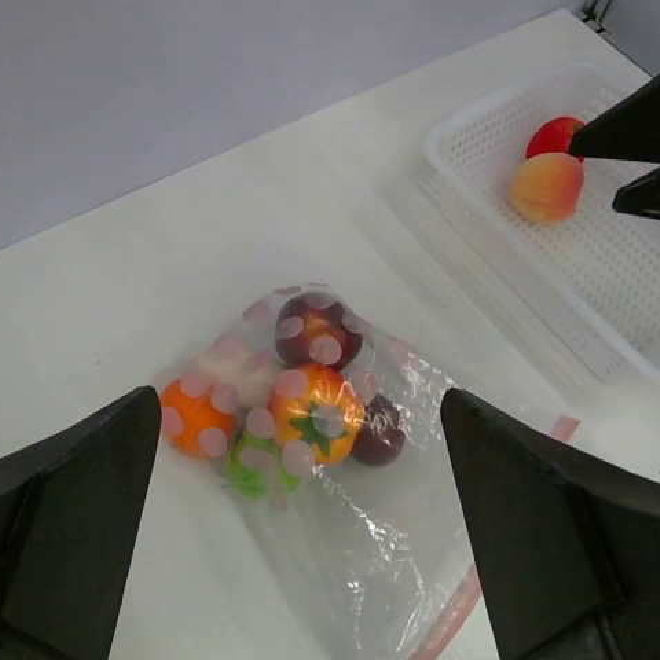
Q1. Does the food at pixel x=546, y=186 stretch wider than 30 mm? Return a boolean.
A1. True

